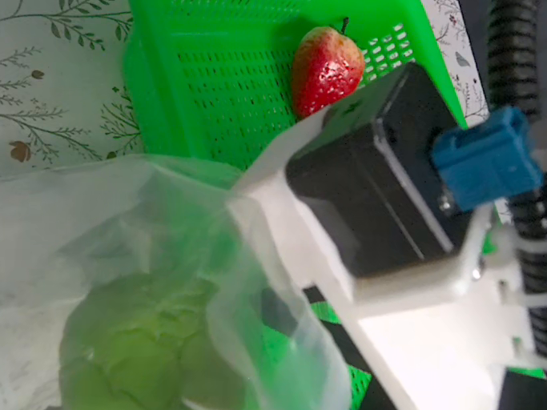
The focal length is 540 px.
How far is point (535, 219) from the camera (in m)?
0.109
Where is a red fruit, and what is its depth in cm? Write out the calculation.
Position in the image: (326, 62)
Opposite edges: (290, 83), (357, 48)
Apparent size = sqrt((357 - 290)^2 + (83 - 48)^2) = 76 px
Physical size ≈ 5.9 cm
Distance from the camera = focal length * physical size / apparent size = 540 * 5.9 / 76 = 41.9 cm
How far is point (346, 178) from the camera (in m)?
0.100
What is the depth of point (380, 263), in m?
0.109
